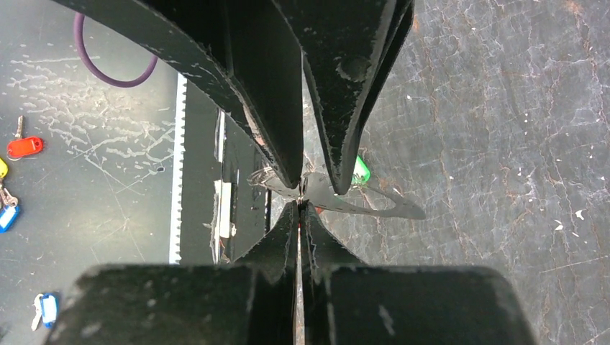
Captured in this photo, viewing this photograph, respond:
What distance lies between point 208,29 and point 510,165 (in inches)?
14.91

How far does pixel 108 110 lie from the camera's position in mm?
414

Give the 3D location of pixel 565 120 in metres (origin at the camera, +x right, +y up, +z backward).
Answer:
(0.292, 0.059, -0.343)

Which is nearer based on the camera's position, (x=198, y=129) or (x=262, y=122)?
(x=262, y=122)

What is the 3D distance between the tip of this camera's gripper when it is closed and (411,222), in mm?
254

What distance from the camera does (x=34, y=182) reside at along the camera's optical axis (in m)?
0.429

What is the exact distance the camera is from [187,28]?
0.067 metres

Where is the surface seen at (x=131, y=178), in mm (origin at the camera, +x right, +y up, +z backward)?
(-228, -7, -410)

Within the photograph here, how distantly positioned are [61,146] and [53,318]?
234 millimetres

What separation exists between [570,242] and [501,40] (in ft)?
0.786

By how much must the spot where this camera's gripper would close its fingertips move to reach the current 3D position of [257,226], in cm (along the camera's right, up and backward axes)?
(-5.5, -4.9, -23.9)

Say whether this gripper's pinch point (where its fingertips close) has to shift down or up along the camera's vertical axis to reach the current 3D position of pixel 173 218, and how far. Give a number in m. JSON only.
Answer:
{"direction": "down", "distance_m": 0.042}

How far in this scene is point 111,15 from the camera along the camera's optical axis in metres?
0.064

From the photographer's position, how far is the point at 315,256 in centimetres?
8.3

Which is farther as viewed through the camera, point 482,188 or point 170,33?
point 482,188

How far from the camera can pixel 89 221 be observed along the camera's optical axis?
1.370 feet

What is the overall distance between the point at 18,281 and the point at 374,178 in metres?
0.508

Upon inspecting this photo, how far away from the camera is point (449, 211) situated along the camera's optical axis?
359mm

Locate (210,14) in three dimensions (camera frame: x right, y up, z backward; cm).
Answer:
(-2.2, 3.8, -7.3)

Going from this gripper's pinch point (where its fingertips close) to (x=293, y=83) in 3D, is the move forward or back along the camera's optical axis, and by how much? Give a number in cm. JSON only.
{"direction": "back", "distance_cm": 2.1}

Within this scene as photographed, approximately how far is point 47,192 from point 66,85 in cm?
15.0

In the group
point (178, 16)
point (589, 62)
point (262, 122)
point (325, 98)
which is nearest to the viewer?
point (178, 16)

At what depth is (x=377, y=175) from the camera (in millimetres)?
370

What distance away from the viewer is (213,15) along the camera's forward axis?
0.075m

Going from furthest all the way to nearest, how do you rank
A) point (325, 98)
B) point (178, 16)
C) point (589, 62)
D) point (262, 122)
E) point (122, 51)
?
point (122, 51), point (589, 62), point (262, 122), point (325, 98), point (178, 16)

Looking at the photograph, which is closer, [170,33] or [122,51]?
[170,33]

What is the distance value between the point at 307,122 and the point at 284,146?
0.857 feet
